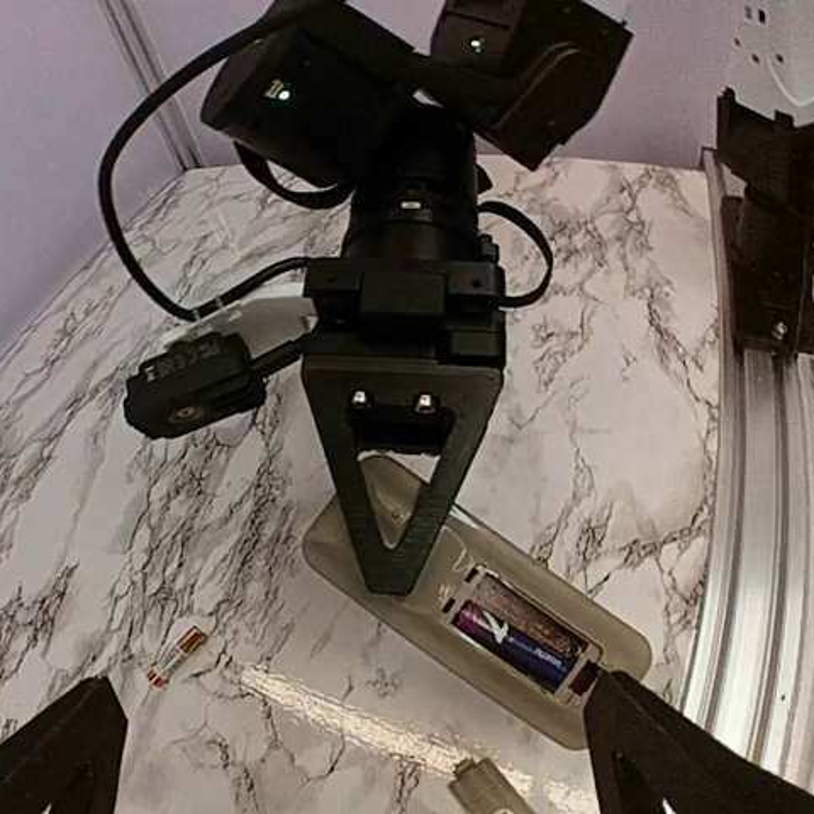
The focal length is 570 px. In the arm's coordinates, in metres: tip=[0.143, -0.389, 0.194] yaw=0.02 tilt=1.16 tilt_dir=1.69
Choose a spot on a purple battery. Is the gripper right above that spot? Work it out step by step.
Purple battery: at (523, 636)
Where the gripper would land: (450, 787)
Offset right in the image ≈ 0.037 m
Offset up in the image ≈ 0.040 m
Image right, in the arm's axes = (cos(yaw), sin(yaw)) = (cos(0.02), sin(0.02)) = (1.000, 0.020)
Image up, in the arm's axes = (-sin(yaw), cos(yaw)) = (-0.020, 1.000)
Move = offset right × image right + offset up × image up = 0.037 × (1.000, 0.020) + 0.040 × (-0.020, 1.000) = (0.036, 0.041) m
New position = tip + move = (0.143, -0.389) + (0.036, 0.041) = (0.179, -0.348) m
Length of the move = √(0.036² + 0.041²) = 0.055 m
Lined up (within 0.02 m)? 0.055 ≥ 0.02, so no
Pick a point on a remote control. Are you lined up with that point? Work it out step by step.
Remote control: at (589, 641)
Where the gripper would land: (450, 787)
Offset right in the image ≈ 0.060 m
Offset up in the image ≈ 0.035 m
Image right, in the arm's axes = (cos(yaw), sin(yaw)) = (cos(0.02), sin(0.02)) = (1.000, 0.020)
Image up, in the arm's axes = (-sin(yaw), cos(yaw)) = (-0.020, 1.000)
Move = offset right × image right + offset up × image up = 0.060 × (1.000, 0.020) + 0.035 × (-0.020, 1.000) = (0.059, 0.036) m
New position = tip + move = (0.143, -0.389) + (0.059, 0.036) = (0.202, -0.353) m
Length of the move = √(0.059² + 0.036²) = 0.069 m
Lined up (within 0.02 m)? 0.069 ≥ 0.02, so no
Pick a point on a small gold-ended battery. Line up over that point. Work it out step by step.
Small gold-ended battery: at (177, 655)
Where the gripper would land: (450, 787)
Offset right in the image ≈ -0.151 m
Offset up in the image ≈ 0.080 m
Image right, in the arm's axes = (cos(yaw), sin(yaw)) = (cos(0.02), sin(0.02)) = (1.000, 0.020)
Image up, in the arm's axes = (-sin(yaw), cos(yaw)) = (-0.020, 1.000)
Move = offset right × image right + offset up × image up = -0.151 × (1.000, 0.020) + 0.080 × (-0.020, 1.000) = (-0.153, 0.077) m
New position = tip + move = (0.143, -0.389) + (-0.153, 0.077) = (-0.010, -0.312) m
Length of the move = √((-0.153)² + 0.077²) = 0.171 m
Lined up to begin with (within 0.02 m)? 0.171 ≥ 0.02, so no
